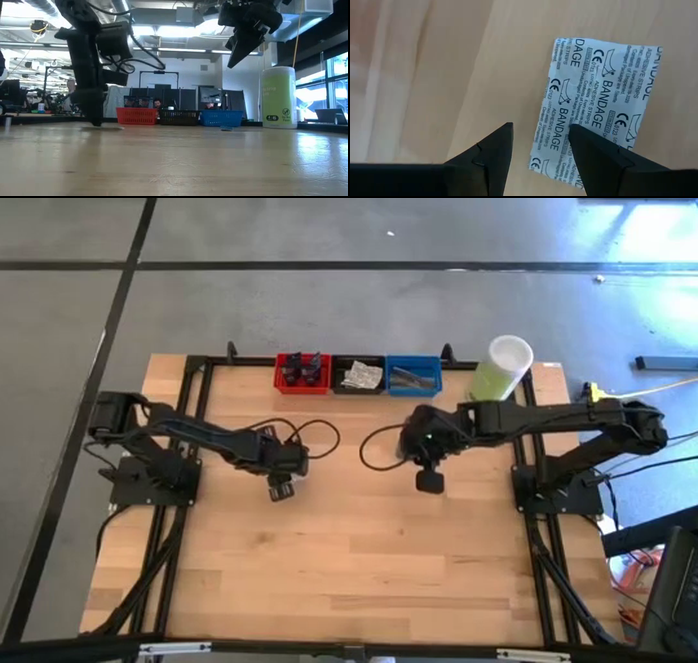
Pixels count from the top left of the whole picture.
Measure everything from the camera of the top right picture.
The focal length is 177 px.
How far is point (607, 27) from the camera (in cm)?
9.5
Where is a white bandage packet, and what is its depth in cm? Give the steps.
Pixel: (597, 111)
Opposite edges: (543, 100), (640, 122)
Size in pixels = sqrt((640 - 543)**2 + (122 - 100)**2) = 99 px
True size ~ 5.5 cm
Depth = focal length * true size / size in pixels = 177 * 5.5 / 99 = 9.8 cm
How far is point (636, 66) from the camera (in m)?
0.09
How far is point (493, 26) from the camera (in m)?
0.11
